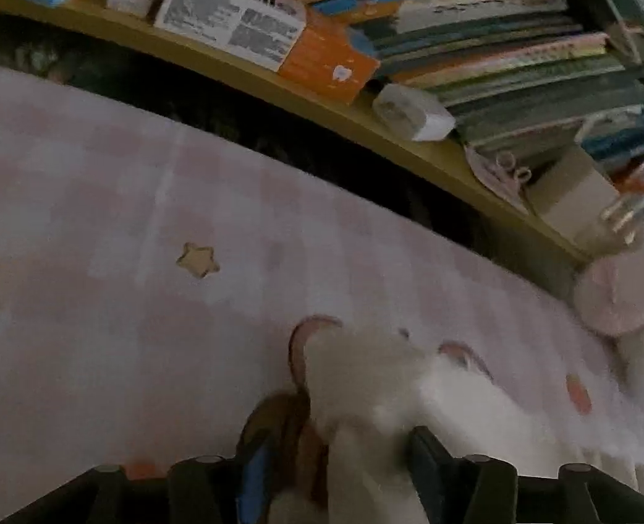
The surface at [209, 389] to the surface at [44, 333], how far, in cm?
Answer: 6.7 cm
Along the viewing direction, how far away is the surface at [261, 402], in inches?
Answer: 6.9 in
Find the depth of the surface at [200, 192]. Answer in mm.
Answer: 233 mm
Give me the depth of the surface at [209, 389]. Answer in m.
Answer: 0.166 m
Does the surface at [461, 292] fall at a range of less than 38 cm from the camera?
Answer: yep
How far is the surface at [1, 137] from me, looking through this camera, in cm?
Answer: 18.6 cm
